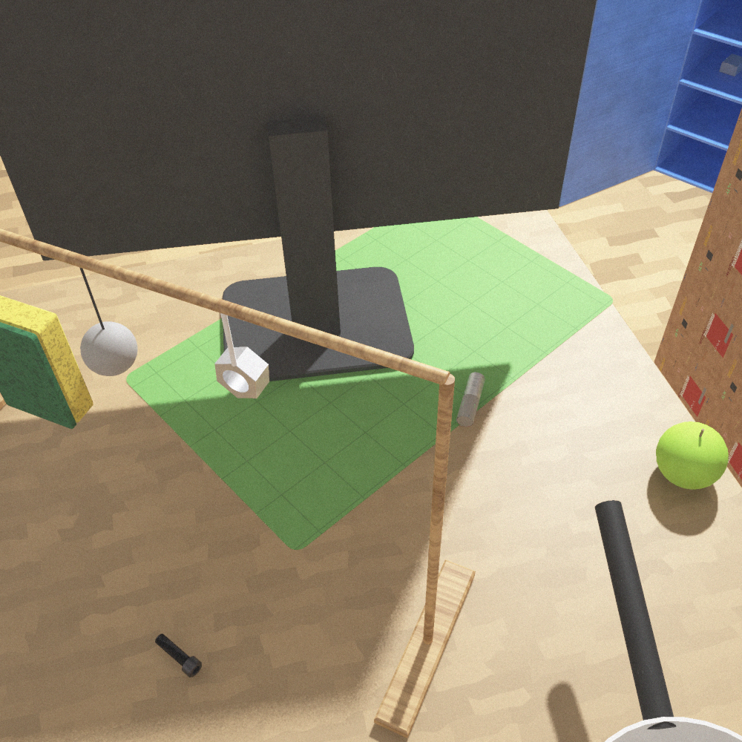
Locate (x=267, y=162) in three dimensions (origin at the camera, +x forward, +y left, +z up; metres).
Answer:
(0.819, 0.103, 0.206)

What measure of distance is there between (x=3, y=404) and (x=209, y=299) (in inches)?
20.48

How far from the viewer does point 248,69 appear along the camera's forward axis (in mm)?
745

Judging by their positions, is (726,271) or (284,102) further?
(726,271)

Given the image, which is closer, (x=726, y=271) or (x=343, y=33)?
(x=343, y=33)

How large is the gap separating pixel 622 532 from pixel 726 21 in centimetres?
196.6

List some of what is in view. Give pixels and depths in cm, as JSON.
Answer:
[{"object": "sponge", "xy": [39, 366], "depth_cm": 61.1}, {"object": "ball", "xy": [108, 349], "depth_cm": 58.2}]

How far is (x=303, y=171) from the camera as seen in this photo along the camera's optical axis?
80.1 cm

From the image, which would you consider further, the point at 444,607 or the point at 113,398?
the point at 113,398

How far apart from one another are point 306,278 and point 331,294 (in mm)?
37

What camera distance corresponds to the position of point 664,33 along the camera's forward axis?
2086mm

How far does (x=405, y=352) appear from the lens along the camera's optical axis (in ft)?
3.118

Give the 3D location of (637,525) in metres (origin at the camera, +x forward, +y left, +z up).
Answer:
(0.803, -0.259, -0.150)

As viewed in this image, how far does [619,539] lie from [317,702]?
285mm

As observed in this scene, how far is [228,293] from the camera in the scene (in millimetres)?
1023

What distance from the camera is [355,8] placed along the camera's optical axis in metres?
0.718

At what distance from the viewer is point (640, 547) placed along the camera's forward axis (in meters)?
0.787

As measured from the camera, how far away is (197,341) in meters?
0.982
